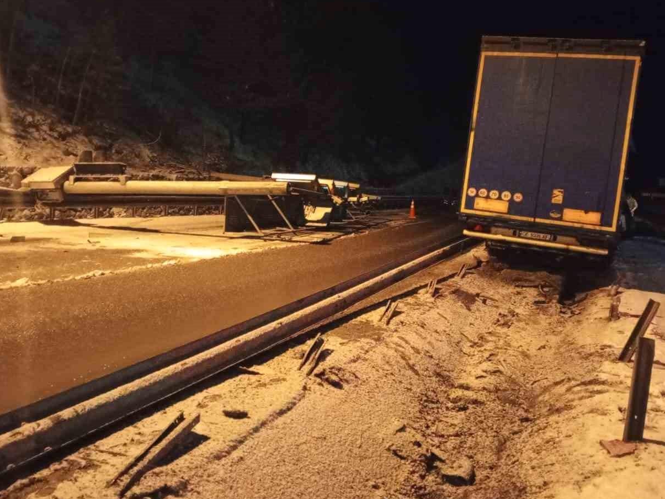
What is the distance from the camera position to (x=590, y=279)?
12.1 m

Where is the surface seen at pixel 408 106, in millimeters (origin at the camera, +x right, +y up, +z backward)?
(8102, 15200, -58684)

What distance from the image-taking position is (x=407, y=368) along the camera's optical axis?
6492mm

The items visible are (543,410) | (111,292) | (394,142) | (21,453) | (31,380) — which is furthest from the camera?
(394,142)

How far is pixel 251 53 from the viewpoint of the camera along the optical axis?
33032mm

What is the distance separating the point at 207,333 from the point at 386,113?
47.9 m

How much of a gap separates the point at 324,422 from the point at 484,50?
8566 mm

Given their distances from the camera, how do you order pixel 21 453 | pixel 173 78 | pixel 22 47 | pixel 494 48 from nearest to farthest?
pixel 21 453, pixel 494 48, pixel 22 47, pixel 173 78

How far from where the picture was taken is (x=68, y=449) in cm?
393

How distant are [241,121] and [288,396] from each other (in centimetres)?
2990

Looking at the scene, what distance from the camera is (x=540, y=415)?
227 inches

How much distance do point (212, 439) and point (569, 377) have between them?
423 centimetres

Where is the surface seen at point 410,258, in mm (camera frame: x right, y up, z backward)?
(1692, -190, -12157)

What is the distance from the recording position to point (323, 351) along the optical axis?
6.19 meters

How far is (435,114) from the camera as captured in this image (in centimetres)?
6723

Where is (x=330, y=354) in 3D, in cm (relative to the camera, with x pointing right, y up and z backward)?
(-2, -112, -612)

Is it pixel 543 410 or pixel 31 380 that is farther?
pixel 543 410

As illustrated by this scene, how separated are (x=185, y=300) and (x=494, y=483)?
15.1 feet

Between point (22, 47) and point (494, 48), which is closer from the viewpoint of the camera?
point (494, 48)

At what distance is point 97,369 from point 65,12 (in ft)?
86.3

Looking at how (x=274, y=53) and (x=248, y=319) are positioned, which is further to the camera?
(x=274, y=53)

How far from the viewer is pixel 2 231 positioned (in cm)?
1257

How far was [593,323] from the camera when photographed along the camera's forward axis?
8479 millimetres
